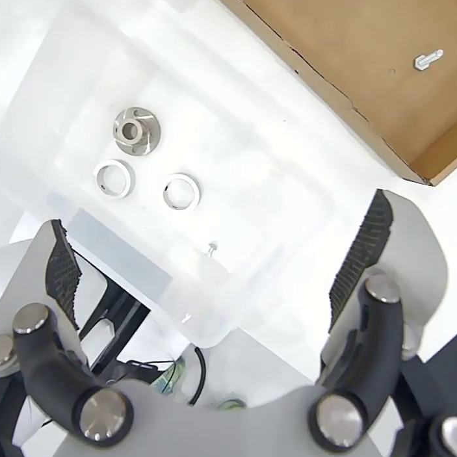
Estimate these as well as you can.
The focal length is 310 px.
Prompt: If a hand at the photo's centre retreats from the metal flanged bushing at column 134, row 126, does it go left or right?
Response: right

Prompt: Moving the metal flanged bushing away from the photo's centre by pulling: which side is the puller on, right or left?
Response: left

